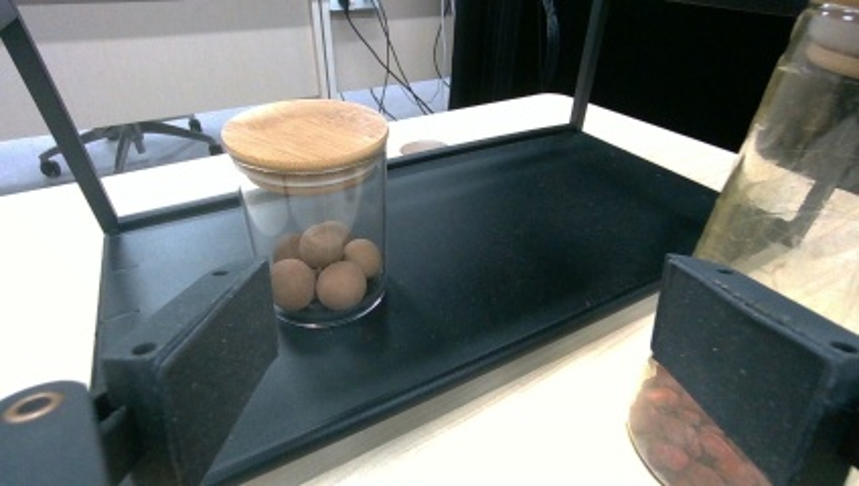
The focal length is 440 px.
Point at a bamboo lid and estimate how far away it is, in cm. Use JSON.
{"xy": [296, 136], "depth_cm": 17.2}
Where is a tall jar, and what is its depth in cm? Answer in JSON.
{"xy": [778, 235], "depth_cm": 10.5}
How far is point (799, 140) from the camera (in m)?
0.098
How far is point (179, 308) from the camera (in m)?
0.070
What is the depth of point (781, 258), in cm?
10.6
